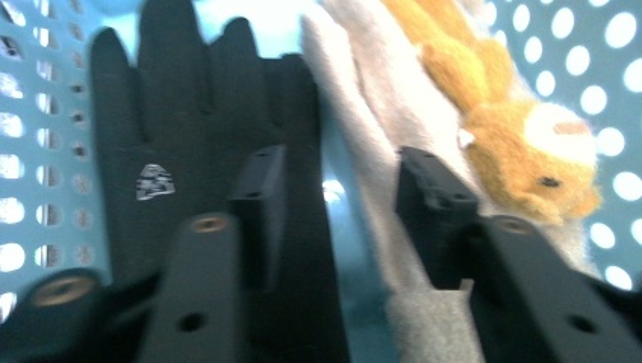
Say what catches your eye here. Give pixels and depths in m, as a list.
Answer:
- black fabric glove (188, 129): 0.130 m
- orange plush toy animal (507, 129): 0.098 m
- light beige cloth (379, 152): 0.116 m

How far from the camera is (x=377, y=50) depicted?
12.3cm

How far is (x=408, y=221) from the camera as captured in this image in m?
0.094

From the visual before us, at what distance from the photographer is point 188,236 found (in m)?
0.069

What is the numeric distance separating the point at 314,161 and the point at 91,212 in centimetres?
9.8

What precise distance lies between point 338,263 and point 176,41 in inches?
4.73

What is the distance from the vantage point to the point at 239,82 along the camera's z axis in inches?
5.24

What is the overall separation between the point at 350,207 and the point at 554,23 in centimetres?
10.5

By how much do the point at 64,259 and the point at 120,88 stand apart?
0.070 meters

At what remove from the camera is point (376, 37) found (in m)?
0.124

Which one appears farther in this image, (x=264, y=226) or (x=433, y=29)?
(x=433, y=29)

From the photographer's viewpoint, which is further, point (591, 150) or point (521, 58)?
point (521, 58)

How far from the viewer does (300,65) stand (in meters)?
0.141

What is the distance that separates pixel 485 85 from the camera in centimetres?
11.1

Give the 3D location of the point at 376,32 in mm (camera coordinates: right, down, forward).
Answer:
(21, -57, 124)

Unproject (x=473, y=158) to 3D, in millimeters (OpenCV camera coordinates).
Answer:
(48, -8, 104)

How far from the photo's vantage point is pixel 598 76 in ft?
0.349

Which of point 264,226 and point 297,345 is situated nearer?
point 264,226
